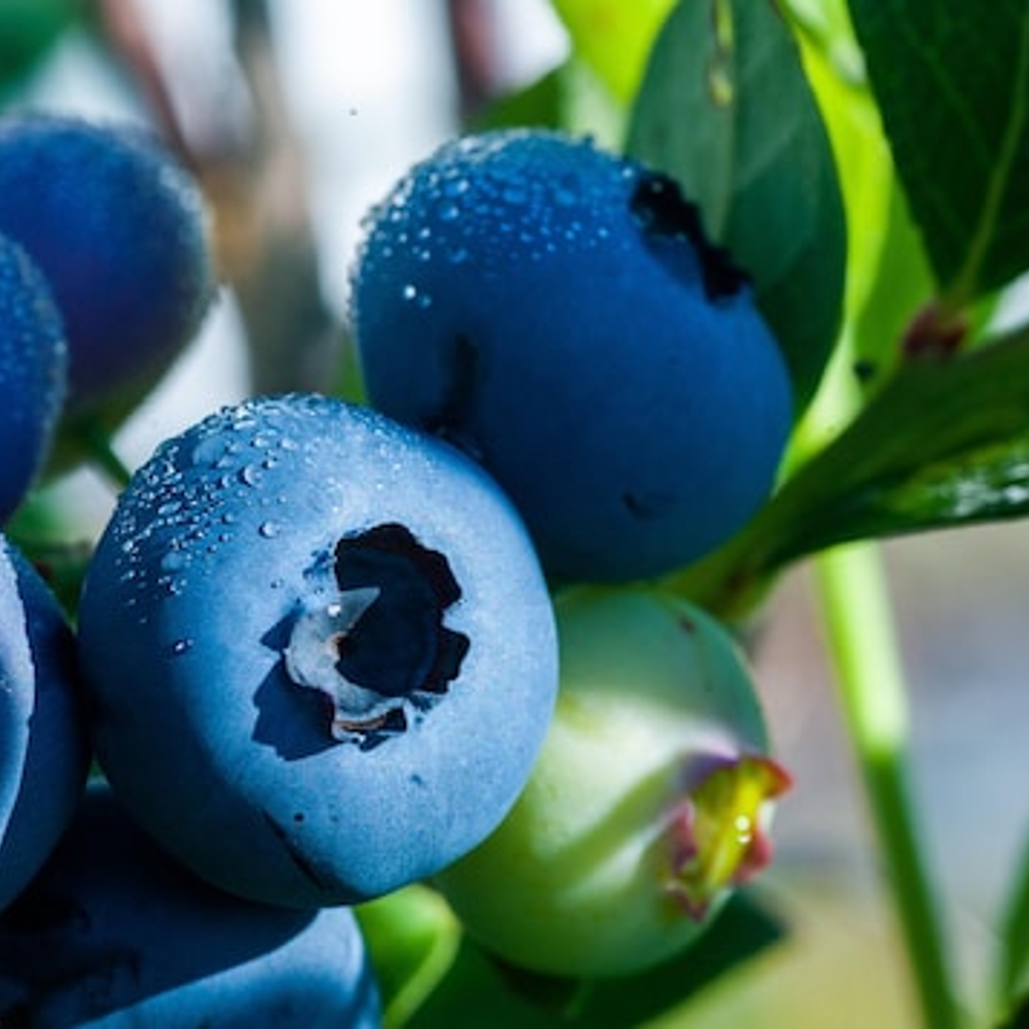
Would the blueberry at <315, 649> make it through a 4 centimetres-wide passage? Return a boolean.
True
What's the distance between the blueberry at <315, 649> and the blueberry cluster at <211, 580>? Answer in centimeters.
Approximately 0.4 centimetres
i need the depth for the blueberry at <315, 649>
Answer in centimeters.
Approximately 10.0 centimetres
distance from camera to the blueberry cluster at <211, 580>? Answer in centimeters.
Approximately 9.9 centimetres
